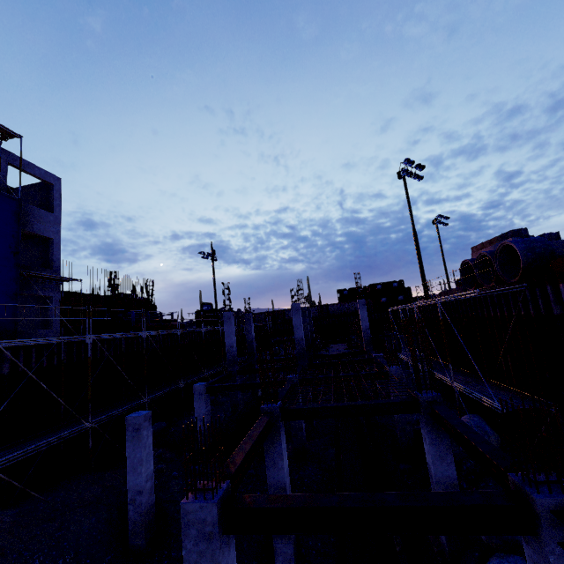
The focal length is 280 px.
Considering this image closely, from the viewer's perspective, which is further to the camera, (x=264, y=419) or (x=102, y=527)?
(x=102, y=527)

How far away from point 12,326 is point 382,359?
67.2ft

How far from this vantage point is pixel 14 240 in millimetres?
15289

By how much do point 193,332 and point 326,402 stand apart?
1371 cm

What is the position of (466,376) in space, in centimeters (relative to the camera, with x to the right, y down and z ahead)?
(912, 468, 1393)

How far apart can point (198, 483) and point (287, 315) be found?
154 feet

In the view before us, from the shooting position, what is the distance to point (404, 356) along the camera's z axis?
74.1 feet

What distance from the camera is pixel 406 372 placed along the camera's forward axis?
97.0 ft

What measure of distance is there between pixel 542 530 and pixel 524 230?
18001 mm

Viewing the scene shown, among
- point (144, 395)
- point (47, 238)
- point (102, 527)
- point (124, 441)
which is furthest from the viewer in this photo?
point (47, 238)

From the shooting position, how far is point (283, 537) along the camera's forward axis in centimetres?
868

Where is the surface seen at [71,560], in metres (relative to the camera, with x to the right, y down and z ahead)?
(-6.71, 8.88, 9.01)

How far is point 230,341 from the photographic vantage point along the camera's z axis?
2009cm

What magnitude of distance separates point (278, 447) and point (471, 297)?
1107cm

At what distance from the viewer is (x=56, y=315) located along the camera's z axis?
18875 mm

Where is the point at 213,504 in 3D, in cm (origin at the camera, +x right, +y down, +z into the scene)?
(-105, 343, 435)

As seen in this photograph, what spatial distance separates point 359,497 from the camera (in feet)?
14.1

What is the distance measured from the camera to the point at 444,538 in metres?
8.05

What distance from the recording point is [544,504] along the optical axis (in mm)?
3629

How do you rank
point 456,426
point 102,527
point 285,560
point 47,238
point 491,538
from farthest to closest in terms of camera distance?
point 47,238 → point 102,527 → point 285,560 → point 491,538 → point 456,426

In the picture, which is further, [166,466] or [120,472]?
[166,466]

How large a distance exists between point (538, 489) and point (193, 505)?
4.87 meters

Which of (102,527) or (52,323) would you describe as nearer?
(102,527)
